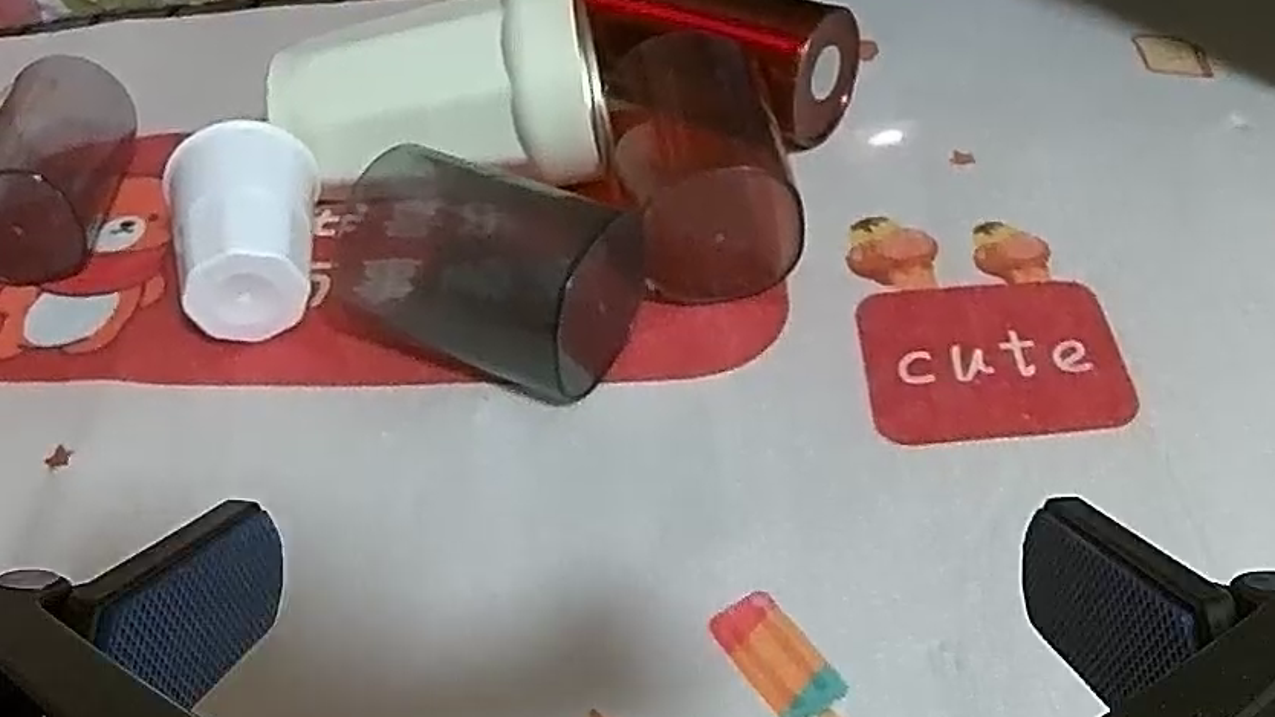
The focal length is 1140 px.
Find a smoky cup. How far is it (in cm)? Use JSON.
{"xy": [43, 170], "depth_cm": 40.1}
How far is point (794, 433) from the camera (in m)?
0.357
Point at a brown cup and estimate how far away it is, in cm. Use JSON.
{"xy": [708, 175], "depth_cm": 38.5}
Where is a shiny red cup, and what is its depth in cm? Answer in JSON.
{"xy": [713, 16], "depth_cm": 48.4}
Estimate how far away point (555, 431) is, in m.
0.358
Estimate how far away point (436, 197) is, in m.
0.367
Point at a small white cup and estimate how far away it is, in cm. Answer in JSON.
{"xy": [237, 231], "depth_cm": 37.0}
